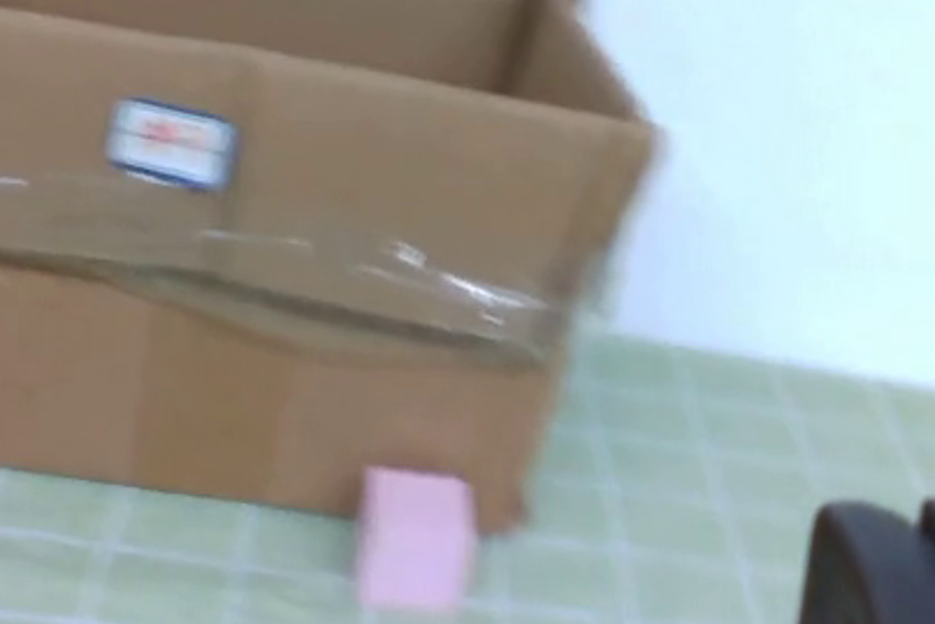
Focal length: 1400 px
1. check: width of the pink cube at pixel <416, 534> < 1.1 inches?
No.
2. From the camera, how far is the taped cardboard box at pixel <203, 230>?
Roughly 48.3 centimeters from the viewpoint.
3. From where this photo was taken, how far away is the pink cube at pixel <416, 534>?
The camera is 50.6 centimeters from the pink cube at pixel <416, 534>.
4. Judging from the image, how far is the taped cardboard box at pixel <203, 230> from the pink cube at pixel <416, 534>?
About 13.4 centimeters apart.
